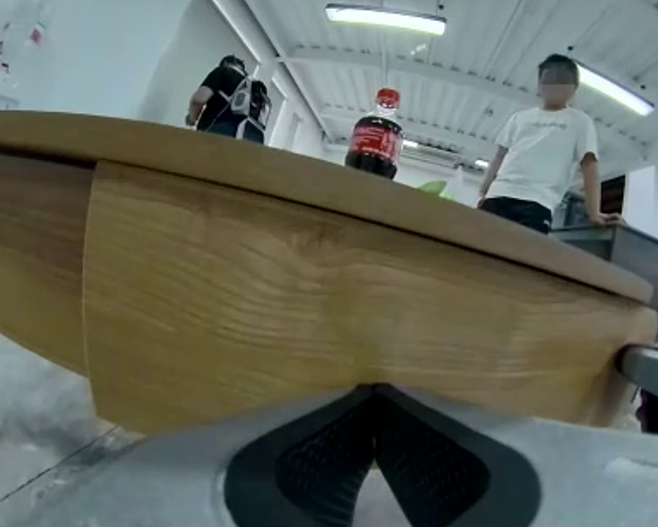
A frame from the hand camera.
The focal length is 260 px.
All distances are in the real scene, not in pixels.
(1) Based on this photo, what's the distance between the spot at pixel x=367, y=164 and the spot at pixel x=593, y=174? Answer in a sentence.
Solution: The real-world distance between the spot at pixel x=367, y=164 and the spot at pixel x=593, y=174 is approximately 124.1 cm.
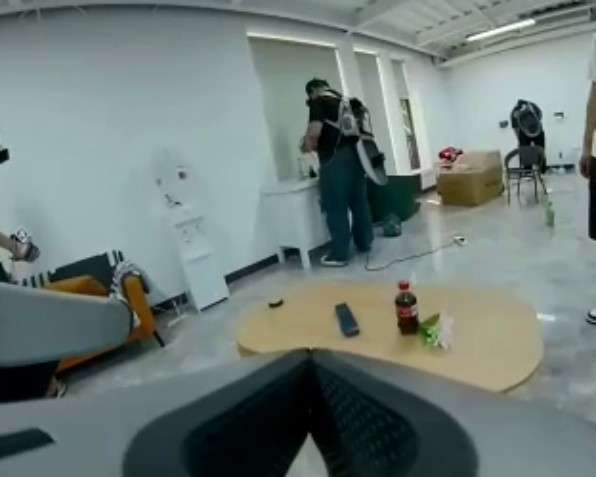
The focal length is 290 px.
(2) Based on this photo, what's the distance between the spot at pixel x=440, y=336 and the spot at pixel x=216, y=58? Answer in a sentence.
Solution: The real-world distance between the spot at pixel x=440, y=336 and the spot at pixel x=216, y=58 is approximately 305.3 cm.
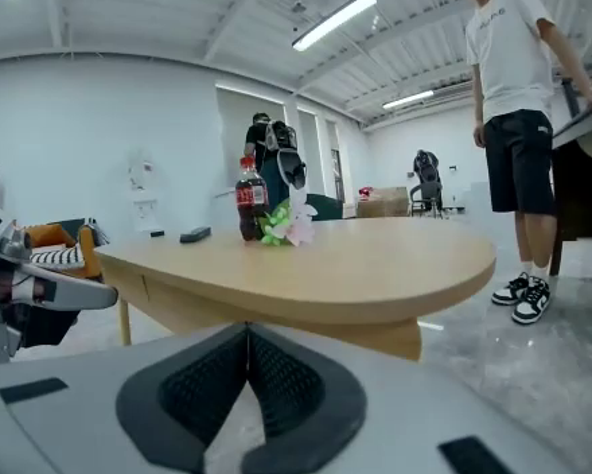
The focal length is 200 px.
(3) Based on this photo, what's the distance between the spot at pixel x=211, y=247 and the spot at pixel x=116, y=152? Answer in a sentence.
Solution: The real-world distance between the spot at pixel x=211, y=247 and the spot at pixel x=116, y=152 is approximately 242.2 cm.
